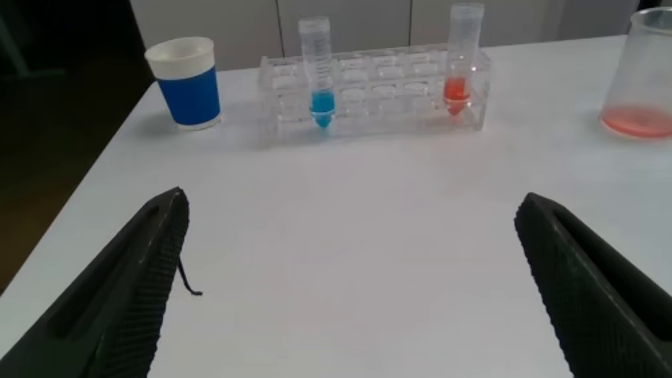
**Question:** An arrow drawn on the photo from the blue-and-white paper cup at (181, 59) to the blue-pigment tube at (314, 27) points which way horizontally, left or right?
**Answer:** right

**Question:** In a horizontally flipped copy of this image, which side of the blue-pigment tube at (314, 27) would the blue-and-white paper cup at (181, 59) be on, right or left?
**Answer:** right

